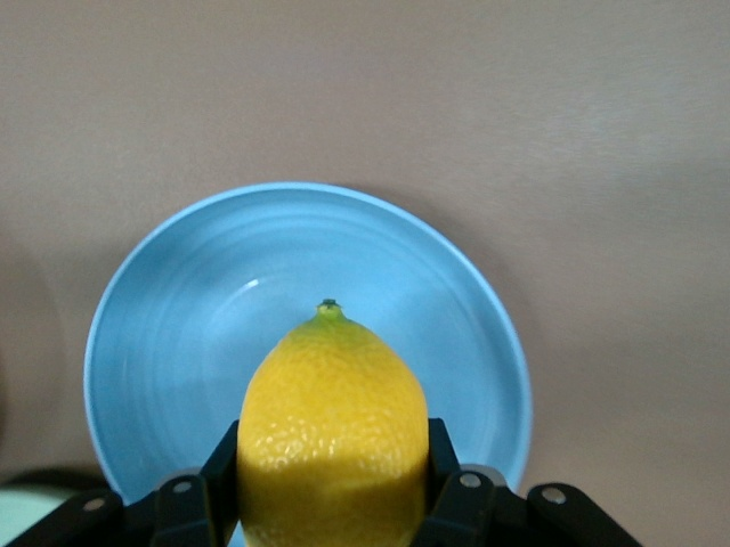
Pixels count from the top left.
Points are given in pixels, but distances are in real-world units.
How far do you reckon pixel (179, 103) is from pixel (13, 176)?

Approximately 0.097 m.

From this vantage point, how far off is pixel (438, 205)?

Approximately 0.199 m.

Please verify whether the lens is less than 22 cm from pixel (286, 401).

Yep.

